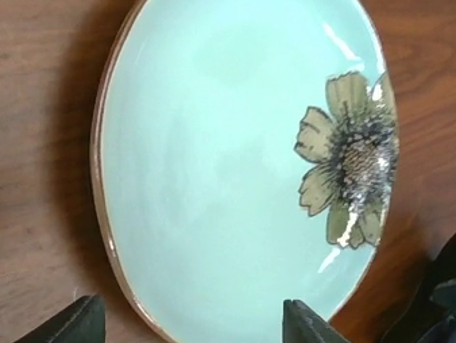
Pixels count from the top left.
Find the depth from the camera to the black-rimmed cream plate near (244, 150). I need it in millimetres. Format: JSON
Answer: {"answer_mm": 258}
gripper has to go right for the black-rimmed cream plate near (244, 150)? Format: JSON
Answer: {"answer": true}
